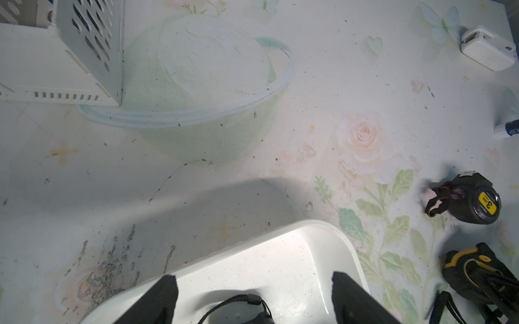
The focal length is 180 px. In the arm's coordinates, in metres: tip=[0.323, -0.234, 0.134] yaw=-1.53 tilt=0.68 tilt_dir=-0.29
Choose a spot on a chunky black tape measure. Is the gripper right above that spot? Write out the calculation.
Chunky black tape measure: pixel (467, 196)
Going straight down, the gripper lands at: (227, 237)
Gap right in the image ≈ 0.332 m
Gap up in the image ≈ 0.045 m
Image right, in the arm's axes = (cos(yaw), sin(yaw)) = (cos(-1.53), sin(-1.53)) = (0.041, -0.999)
Image up, in the arm's axes = (-sin(yaw), cos(yaw)) = (0.999, 0.041)
Move = gap right * image right + gap up * image up = 0.332 * (0.041, -0.999) + 0.045 * (0.999, 0.041) = (0.059, -0.330) m
New position = tip + move = (0.323, -0.234) + (0.059, -0.330) = (0.382, -0.564) m
Distance to move = sqrt(0.059^2 + (-0.330)^2) = 0.335 m
Lined up (within 0.02 m)? 0.335 >= 0.02, so no
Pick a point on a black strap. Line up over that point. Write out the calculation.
Black strap: pixel (444, 300)
Going straight down, the gripper lands at: (227, 237)
Gap right in the image ≈ 0.317 m
Gap up in the image ≈ -0.096 m
Image right, in the arm's axes = (cos(yaw), sin(yaw)) = (cos(-1.53), sin(-1.53)) = (0.041, -0.999)
Image up, in the arm's axes = (-sin(yaw), cos(yaw)) = (0.999, 0.041)
Move = gap right * image right + gap up * image up = 0.317 * (0.041, -0.999) + (-0.096) * (0.999, 0.041) = (-0.083, -0.321) m
New position = tip + move = (0.323, -0.234) + (-0.083, -0.321) = (0.240, -0.555) m
Distance to move = sqrt((-0.083)^2 + (-0.321)^2) = 0.332 m
Lined up to begin with (within 0.02 m)? 0.332 >= 0.02, so no
